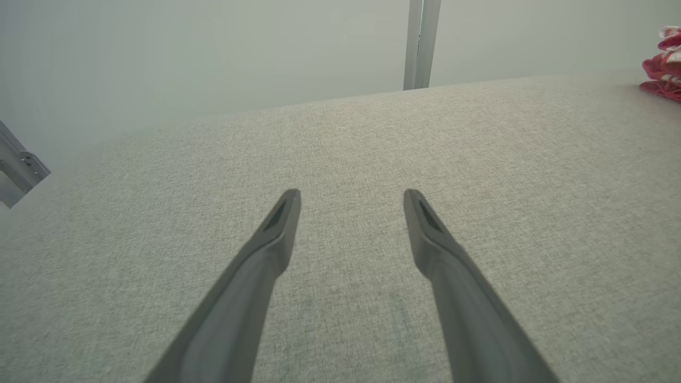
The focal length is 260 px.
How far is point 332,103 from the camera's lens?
0.36m

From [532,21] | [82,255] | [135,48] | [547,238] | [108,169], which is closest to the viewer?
[547,238]

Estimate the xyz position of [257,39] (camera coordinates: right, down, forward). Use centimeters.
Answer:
(-17.9, -31.5, 56.3)

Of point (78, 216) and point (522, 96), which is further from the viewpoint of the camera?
point (522, 96)

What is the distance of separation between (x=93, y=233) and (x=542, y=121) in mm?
425

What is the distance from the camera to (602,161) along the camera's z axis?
0.689ft

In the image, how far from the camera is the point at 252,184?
0.22 m

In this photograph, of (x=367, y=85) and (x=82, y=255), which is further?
(x=367, y=85)

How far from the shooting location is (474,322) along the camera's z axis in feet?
0.20

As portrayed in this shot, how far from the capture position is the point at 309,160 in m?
0.24

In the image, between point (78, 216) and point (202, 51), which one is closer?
point (78, 216)

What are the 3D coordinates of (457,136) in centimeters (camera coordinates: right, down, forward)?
(11.6, -4.5, 25.3)

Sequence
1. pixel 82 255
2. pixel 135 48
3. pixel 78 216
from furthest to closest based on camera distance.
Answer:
pixel 135 48 → pixel 78 216 → pixel 82 255

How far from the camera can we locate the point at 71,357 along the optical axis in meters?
0.13

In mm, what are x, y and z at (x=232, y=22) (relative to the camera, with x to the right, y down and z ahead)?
(-223, -337, 534)

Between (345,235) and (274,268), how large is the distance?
95mm

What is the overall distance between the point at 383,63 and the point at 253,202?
1.856 ft

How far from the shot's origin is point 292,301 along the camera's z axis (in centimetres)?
14.3

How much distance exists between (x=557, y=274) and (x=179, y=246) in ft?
0.78

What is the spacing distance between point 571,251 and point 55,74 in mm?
887

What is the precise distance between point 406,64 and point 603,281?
2.053ft

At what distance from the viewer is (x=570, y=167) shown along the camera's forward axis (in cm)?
20.7

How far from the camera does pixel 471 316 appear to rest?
0.202 feet
